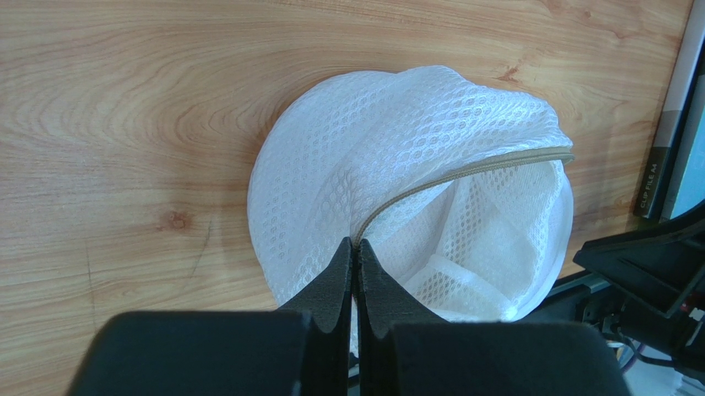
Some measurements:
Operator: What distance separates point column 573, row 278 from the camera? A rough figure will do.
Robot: 40 centimetres
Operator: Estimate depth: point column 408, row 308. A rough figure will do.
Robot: 8 centimetres
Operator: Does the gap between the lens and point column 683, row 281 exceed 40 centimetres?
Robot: no
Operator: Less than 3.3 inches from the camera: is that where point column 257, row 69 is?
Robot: no
